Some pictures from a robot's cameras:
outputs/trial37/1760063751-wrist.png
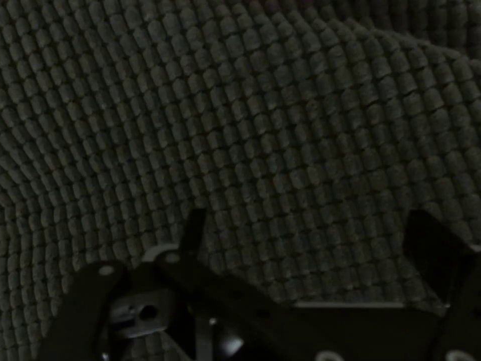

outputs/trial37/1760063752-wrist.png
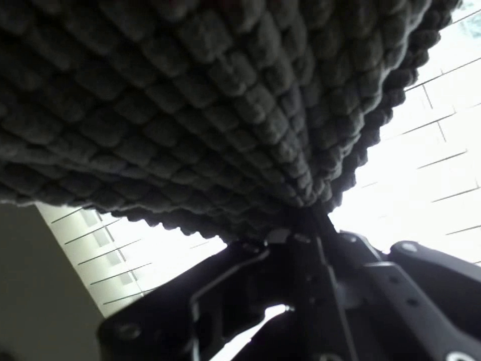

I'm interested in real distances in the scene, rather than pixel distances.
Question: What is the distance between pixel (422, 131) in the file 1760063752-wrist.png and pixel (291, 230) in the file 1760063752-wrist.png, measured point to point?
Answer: roughly 34.3 cm

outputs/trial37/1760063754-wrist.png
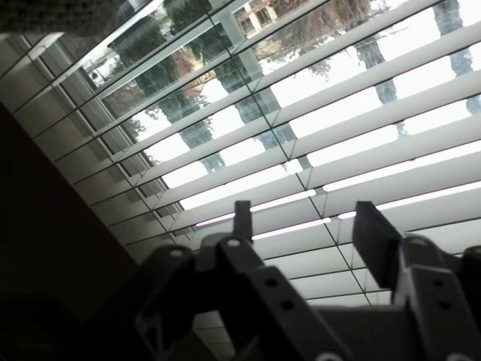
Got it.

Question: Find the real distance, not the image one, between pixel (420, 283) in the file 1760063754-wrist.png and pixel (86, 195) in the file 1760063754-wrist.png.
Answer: Straight line: 56.8 cm.

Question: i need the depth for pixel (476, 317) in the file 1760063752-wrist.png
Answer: 10.2 cm, roughly.

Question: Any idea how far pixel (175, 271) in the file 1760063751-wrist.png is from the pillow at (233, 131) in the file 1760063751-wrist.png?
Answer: Straight line: 12.5 cm.

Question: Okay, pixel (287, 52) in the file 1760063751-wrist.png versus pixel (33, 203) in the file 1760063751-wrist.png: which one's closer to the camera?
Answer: Pixel (287, 52) in the file 1760063751-wrist.png, it seems.

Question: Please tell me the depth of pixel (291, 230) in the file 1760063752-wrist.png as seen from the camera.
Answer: Somewhere near 13.8 cm.

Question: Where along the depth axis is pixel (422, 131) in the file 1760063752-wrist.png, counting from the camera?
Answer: That's 41.7 cm.

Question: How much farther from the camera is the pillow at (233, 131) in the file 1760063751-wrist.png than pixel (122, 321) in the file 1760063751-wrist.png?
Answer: 11.0 cm behind.

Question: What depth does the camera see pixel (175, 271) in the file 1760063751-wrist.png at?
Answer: 10.8 cm or so.

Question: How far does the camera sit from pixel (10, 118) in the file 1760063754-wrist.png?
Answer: Roughly 51.3 cm from the viewpoint.

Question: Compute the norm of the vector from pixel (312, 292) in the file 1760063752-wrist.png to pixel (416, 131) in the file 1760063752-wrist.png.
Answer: I'd say 38.3 cm.

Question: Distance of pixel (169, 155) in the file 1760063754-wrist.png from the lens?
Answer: Roughly 52.4 cm from the viewpoint.

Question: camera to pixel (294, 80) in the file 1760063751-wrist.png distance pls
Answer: That's 21.3 cm.

